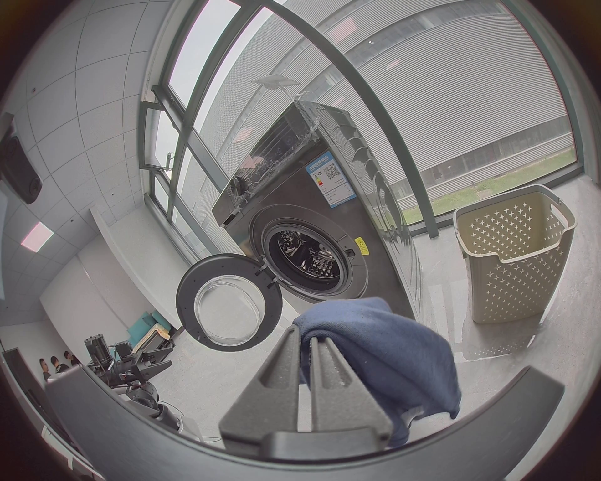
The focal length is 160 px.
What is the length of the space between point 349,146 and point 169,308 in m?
3.969

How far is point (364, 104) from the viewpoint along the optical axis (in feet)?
2.243

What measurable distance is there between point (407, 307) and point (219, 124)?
190.0cm

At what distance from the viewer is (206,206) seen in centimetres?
213.2

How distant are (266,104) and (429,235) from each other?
1438 mm

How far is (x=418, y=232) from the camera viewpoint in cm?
94.6

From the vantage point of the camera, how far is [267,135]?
33.3 cm

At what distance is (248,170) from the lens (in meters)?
0.415

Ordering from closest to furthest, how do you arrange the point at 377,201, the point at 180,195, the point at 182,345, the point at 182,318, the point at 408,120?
the point at 377,201 < the point at 182,318 < the point at 408,120 < the point at 182,345 < the point at 180,195

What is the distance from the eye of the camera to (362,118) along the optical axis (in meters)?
0.741

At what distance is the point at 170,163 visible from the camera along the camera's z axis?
1.893m

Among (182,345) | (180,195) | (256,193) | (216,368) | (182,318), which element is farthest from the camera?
(180,195)

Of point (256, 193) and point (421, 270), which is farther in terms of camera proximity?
point (421, 270)

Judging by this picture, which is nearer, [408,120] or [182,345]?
[408,120]

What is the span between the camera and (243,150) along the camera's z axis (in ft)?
4.325

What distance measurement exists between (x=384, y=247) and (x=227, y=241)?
2.484 meters

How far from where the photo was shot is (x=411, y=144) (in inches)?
29.13

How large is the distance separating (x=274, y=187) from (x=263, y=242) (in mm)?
261

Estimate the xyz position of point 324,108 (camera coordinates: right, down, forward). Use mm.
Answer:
(58, -330, 338)

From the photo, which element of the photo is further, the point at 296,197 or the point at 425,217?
the point at 425,217

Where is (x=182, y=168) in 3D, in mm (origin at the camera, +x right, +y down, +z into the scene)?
(-1686, -1016, 1876)

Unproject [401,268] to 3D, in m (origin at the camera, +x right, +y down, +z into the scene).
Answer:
(0.277, 0.080, 0.402)

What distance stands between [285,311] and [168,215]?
381.7 cm
